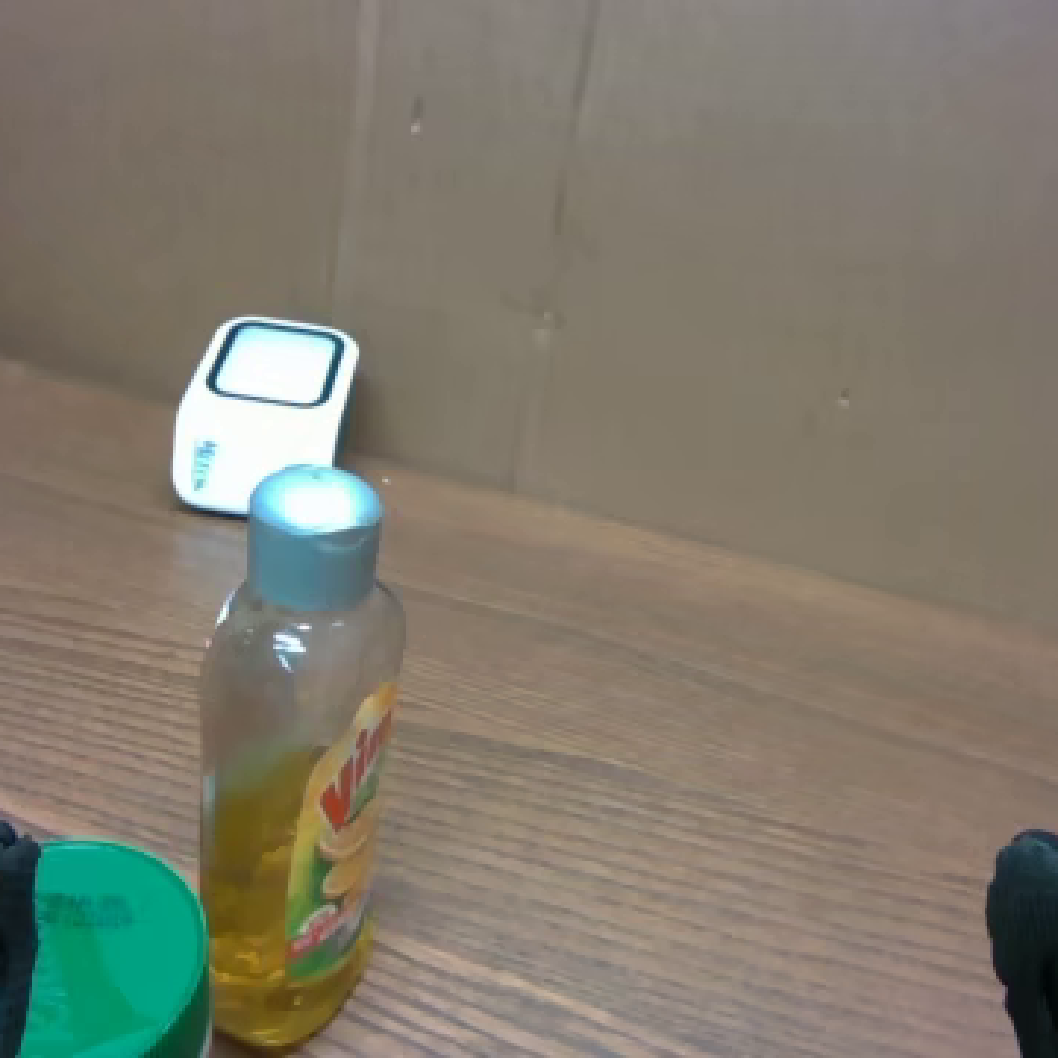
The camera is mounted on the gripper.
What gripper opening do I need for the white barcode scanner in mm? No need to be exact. 90
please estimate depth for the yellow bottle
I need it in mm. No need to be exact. 223
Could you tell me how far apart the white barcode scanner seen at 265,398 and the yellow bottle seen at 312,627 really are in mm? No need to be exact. 359
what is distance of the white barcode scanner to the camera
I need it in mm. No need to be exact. 552
